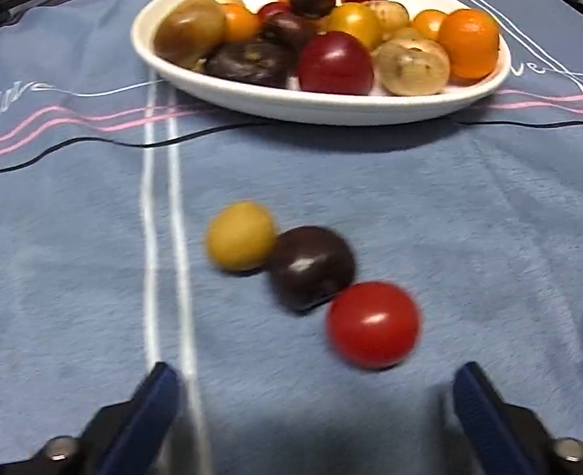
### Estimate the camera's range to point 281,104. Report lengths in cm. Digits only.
17.6

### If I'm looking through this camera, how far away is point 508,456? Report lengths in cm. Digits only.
7.1

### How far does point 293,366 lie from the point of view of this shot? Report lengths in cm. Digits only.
13.3

